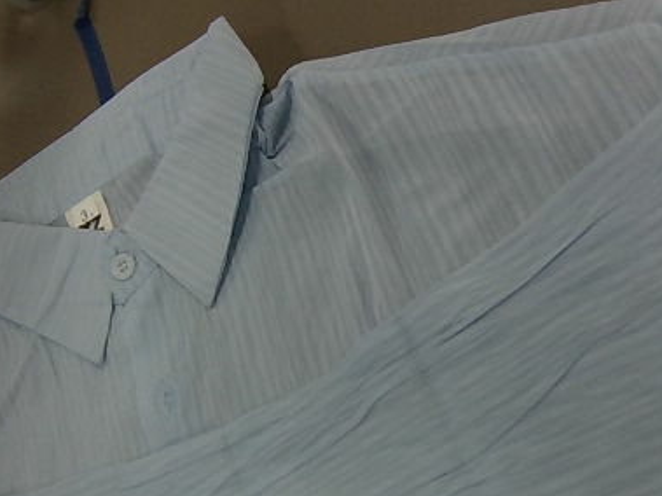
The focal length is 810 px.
The camera is separated from point (596, 372) by 26.7 cm.
The range offset of point (39, 336) beyond point (552, 327) is 12.3 cm.
Point (573, 203) has a depth from the camera of 28.3 cm.
The camera is separated from point (599, 243) by 27.5 cm.
The image puts point (622, 287) at a depth of 26.8 cm.
